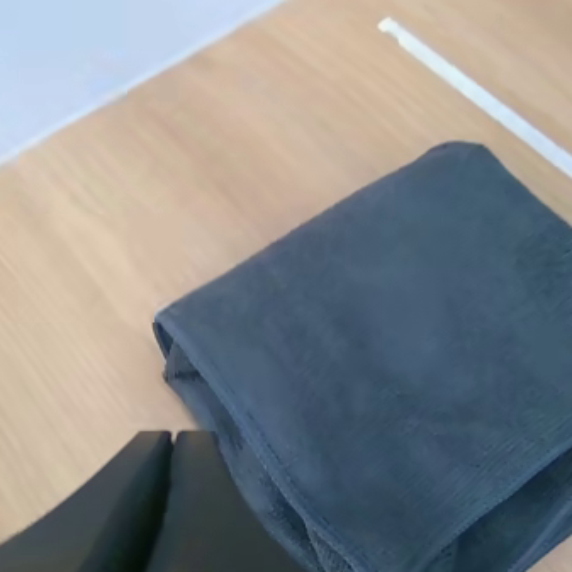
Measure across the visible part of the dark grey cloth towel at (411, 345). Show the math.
Real span ≈ 17.7 cm
Opposite edges: (311, 222), (566, 535)
Span in the image = sqrt((566 - 311)^2 + (535 - 222)^2) = 404 px
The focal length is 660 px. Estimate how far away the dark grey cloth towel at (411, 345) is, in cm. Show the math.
Depth = focal length * real span / span in the image = 660 * 17.7 / 404 = 28.9 cm
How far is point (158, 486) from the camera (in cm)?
9.8
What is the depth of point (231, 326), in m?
0.290
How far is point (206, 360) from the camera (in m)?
0.278
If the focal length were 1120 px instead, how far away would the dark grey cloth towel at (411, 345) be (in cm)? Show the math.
Depth = focal length * real span / span in the image = 1120 * 17.7 / 404 = 49.1 cm
